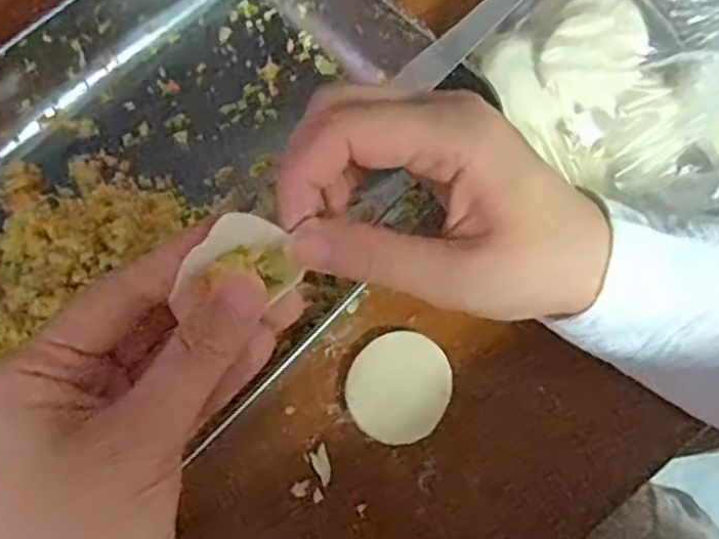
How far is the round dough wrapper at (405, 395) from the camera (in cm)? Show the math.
Edges: (398, 329), (398, 446)
Actual size ≈ 5.2 cm
Size in the image = 446 - 329 = 117 px
Focal length ≈ 710 px
Depth = focal length * actual size / size in the image = 710 * 5.2 / 117 = 31.6 cm
